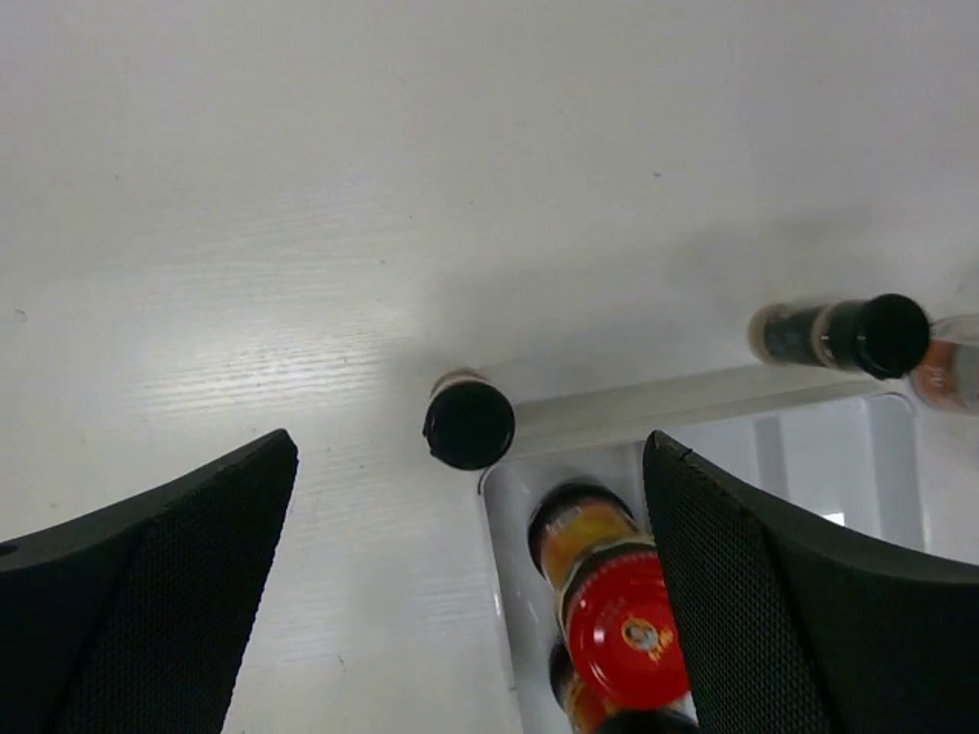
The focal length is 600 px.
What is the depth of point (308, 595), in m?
0.371
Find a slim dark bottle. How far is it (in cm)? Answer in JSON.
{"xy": [878, 337], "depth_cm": 28.3}
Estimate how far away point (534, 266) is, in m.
0.370
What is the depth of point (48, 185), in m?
0.344
